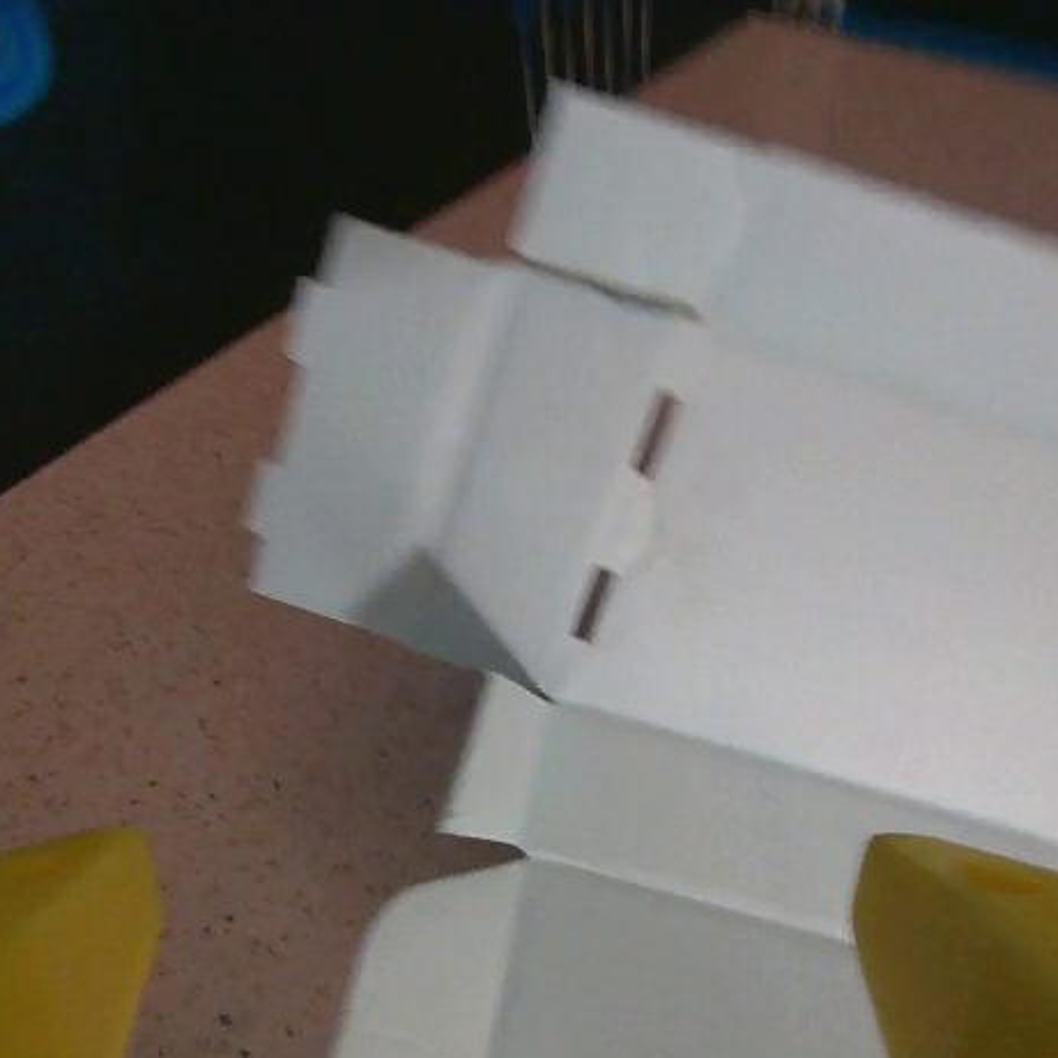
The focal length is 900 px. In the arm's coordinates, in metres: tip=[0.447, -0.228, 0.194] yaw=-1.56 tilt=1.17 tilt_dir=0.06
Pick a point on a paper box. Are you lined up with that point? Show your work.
Paper box: pixel (803, 550)
Where the gripper would land, going straight down: below the image
Offset right in the image ≈ 0.064 m
Offset up in the image ≈ 0.107 m
Image right, in the arm's axes = (cos(yaw), sin(yaw)) = (cos(-1.56), sin(-1.56)) = (0.011, -1.000)
Image up, in the arm's axes = (-sin(yaw), cos(yaw)) = (1.000, 0.011)
Move = offset right × image right + offset up × image up = 0.064 × (0.011, -1.000) + 0.107 × (1.000, 0.011) = (0.108, -0.063) m
Target = tip + move = (0.447, -0.228) + (0.108, -0.063) = (0.555, -0.291) m
Length of the move = √(0.108² + (-0.063)²) = 0.125 m
Lined up (within 0.02 m)? 0.125 ≥ 0.02, so no
